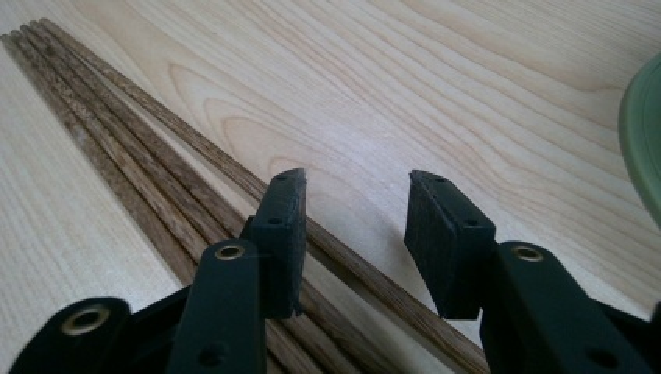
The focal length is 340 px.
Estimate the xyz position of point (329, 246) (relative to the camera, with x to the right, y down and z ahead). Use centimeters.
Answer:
(0.0, 2.0, 11.3)

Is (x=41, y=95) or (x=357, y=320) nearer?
(x=357, y=320)

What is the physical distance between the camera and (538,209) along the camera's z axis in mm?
118

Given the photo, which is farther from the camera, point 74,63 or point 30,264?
point 74,63

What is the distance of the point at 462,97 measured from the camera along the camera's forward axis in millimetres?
144

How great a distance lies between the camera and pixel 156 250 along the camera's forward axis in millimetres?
113

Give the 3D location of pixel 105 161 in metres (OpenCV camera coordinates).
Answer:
(-0.087, -0.010, 0.131)

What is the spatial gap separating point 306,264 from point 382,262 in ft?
0.08

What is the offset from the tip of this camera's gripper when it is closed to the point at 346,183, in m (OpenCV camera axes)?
(-0.003, -0.008, 0.013)

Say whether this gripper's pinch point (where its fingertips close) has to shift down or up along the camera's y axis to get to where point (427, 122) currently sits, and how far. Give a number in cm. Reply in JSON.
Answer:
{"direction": "up", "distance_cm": 3.3}

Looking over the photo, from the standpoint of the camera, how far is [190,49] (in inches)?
6.46

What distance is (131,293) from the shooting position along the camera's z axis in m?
0.11

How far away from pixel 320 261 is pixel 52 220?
0.322 feet

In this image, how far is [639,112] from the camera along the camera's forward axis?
0.435 feet

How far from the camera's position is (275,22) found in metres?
0.17

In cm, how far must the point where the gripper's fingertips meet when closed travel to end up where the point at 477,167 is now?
5.1

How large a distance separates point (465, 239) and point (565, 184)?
0.08m

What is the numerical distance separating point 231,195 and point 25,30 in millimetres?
155

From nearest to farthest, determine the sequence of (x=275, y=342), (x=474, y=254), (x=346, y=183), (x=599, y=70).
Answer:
1. (x=474, y=254)
2. (x=275, y=342)
3. (x=346, y=183)
4. (x=599, y=70)

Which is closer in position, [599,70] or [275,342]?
[275,342]

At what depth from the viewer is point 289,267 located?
0.233 feet

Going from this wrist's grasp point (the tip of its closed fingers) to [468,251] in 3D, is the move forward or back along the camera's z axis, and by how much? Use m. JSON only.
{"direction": "back", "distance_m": 0.043}

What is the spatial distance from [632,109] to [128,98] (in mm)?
210

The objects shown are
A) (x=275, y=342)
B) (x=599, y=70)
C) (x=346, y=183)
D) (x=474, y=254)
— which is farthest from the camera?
(x=599, y=70)

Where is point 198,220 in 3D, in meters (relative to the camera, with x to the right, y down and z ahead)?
(-0.045, 0.012, 0.115)

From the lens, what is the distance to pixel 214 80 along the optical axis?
0.15 metres

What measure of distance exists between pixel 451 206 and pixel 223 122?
101mm
